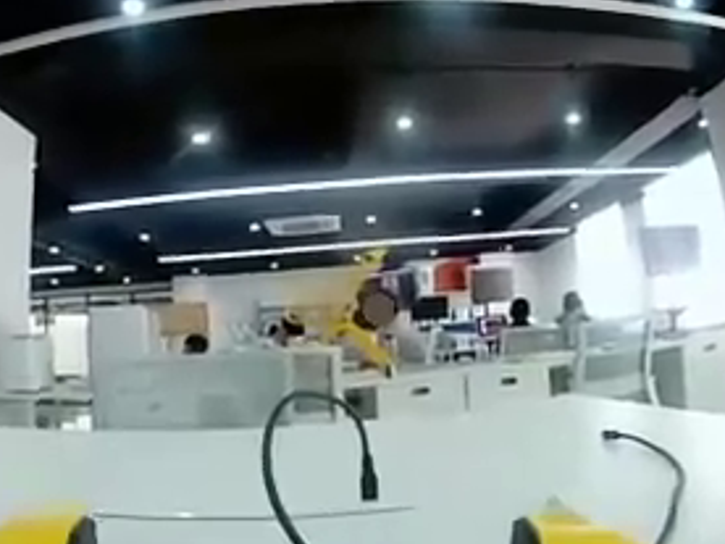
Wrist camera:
less depth (the spot at x=676, y=201 vs the spot at x=521, y=329) ... spot at x=521, y=329
depth to the USB plug at x=369, y=474 (meters) ... 0.49
which nearer the spot at x=242, y=111 or the spot at x=11, y=306 ... spot at x=11, y=306
the spot at x=421, y=103 depth (from camera) (meters) ... 4.33
closest between the spot at x=153, y=403 and the spot at x=615, y=285 ... spot at x=153, y=403
spatial distance the USB plug at x=369, y=474 to the spot at x=242, y=111 (meters) ... 4.09
est. distance the spot at x=676, y=201 to the spot at x=615, y=285 (meters) ... 1.23
